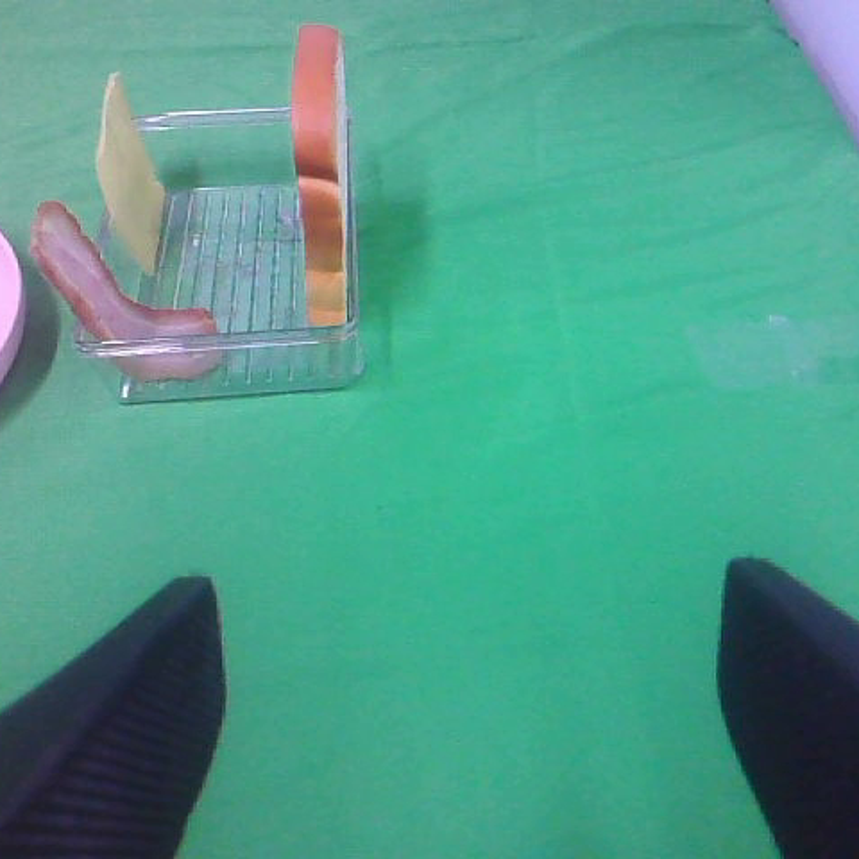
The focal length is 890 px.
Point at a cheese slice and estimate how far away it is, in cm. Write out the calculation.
Position in the image: (131, 188)
Opposite edges: (103, 105), (155, 259)
Size in pixels = √((155 - 103)² + (259 - 105)²) = 163 px
Physical size ≈ 8.8 cm
Distance from the camera = focal length · physical size / size in pixels = 890 · 8.8 / 163 = 48.0 cm
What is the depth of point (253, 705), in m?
0.358
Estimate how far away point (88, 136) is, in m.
0.600
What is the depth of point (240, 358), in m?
0.456
